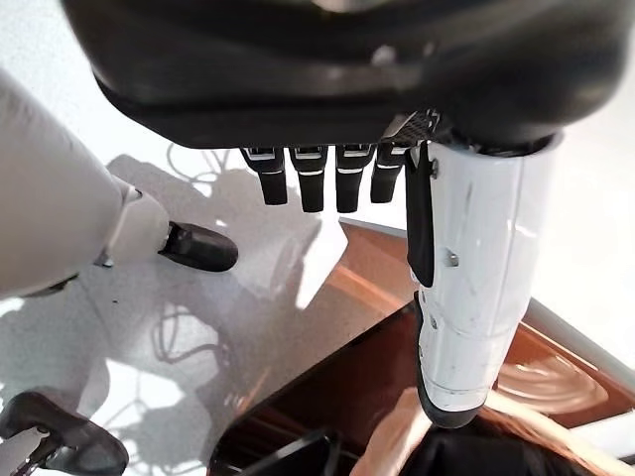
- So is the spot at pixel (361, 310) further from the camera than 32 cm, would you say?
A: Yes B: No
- A
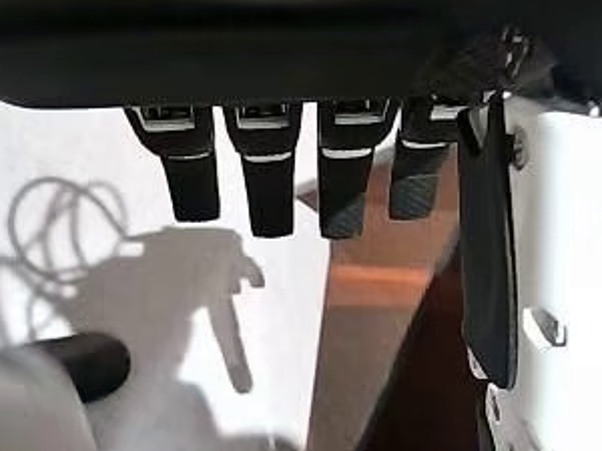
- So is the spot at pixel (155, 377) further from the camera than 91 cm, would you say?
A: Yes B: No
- B
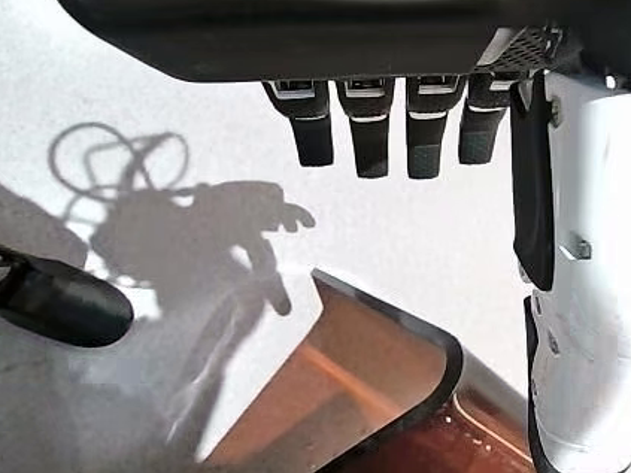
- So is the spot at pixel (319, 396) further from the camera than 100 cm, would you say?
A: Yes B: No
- B
